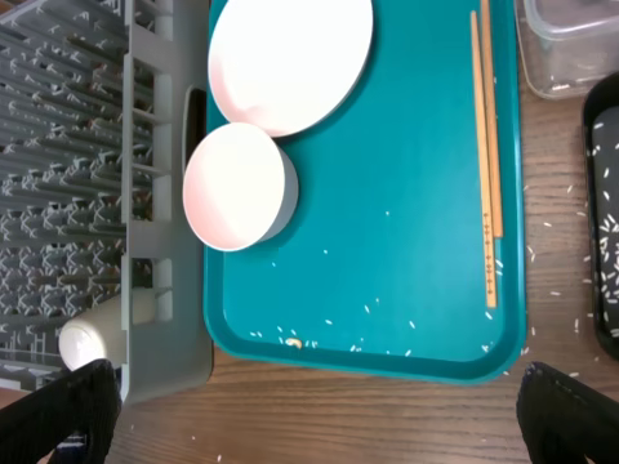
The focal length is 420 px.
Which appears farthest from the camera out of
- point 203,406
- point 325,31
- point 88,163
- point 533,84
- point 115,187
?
point 88,163

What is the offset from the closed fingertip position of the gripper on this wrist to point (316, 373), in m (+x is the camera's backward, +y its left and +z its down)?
(-0.299, -0.006, 0.098)

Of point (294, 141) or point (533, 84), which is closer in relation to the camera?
point (533, 84)

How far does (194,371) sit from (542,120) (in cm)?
38.8

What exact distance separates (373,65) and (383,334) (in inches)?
9.52

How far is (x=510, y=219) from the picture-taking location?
312 mm

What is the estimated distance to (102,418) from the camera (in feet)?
0.29

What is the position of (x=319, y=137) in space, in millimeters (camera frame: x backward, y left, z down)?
(-402, -10, -91)

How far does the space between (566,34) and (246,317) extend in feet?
1.15

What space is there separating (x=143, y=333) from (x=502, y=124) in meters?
0.35

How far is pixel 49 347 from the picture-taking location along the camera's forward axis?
53.7 centimetres

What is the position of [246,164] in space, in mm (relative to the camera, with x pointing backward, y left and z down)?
(-418, 62, -67)

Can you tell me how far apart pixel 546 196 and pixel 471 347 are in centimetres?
12.9

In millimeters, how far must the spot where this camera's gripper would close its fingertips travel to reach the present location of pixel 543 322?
275

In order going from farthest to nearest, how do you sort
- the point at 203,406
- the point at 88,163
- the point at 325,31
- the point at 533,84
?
the point at 88,163 → the point at 203,406 → the point at 325,31 → the point at 533,84

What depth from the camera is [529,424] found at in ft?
0.29

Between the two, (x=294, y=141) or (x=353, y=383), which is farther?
(x=294, y=141)

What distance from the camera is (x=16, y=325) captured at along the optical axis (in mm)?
565

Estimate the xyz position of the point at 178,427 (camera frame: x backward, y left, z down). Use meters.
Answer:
(-0.470, 0.146, 0.219)

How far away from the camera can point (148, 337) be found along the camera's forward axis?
1.255ft

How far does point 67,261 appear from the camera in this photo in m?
0.53

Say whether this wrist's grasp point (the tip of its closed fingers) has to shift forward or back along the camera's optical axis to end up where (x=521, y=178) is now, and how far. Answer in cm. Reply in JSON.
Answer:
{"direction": "forward", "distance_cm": 21.2}

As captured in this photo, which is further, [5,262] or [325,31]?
[5,262]

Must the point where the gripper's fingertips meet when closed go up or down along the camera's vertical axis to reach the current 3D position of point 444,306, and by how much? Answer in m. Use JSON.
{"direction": "down", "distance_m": 0.026}

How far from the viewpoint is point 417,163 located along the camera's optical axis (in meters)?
0.36

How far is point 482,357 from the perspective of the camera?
32.2cm

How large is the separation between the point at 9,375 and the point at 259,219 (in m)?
0.34
